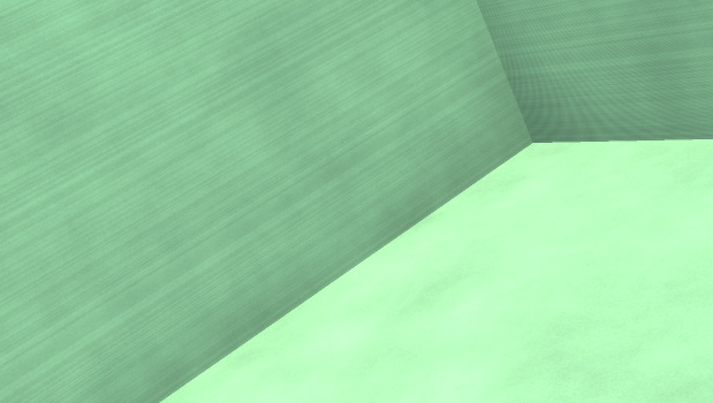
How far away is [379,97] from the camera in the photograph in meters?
0.503

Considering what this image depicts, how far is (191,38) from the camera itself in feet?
1.468

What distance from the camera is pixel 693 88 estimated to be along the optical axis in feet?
1.477

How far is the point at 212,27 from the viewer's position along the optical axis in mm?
453

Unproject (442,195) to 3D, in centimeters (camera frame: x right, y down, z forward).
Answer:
(4.6, -0.3, 52.7)

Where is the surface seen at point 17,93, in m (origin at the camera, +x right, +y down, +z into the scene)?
(-0.140, -0.045, 0.407)

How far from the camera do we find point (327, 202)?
1.604 feet

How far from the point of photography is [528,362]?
34.6 cm

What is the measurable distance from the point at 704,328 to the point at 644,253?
6.6 cm

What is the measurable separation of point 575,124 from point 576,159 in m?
0.026

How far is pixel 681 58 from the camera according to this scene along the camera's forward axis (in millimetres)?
447

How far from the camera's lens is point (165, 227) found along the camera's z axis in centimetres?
44.4

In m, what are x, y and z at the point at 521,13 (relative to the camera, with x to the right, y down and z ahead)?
(0.085, -0.098, 0.512)

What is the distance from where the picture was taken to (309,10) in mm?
479

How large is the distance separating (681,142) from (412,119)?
0.436 ft

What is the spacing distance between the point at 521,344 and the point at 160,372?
0.173 metres
